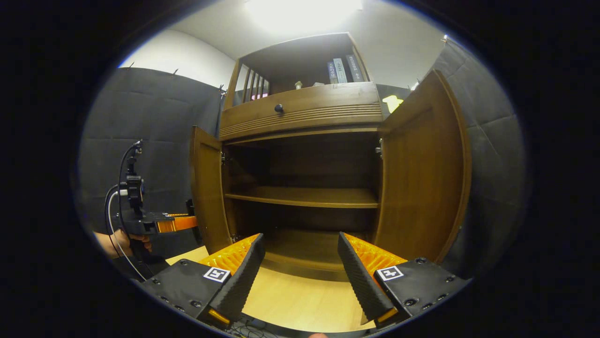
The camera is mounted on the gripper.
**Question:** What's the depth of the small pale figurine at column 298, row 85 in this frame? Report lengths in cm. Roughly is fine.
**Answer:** ~64 centimeters

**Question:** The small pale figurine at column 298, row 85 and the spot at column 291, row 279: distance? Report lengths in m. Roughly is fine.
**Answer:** ~1.02 meters

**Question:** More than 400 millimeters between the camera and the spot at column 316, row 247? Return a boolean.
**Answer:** True

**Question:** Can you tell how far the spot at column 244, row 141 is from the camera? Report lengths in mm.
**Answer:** ~477 millimeters

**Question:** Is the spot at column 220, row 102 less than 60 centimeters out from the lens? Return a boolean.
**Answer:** False

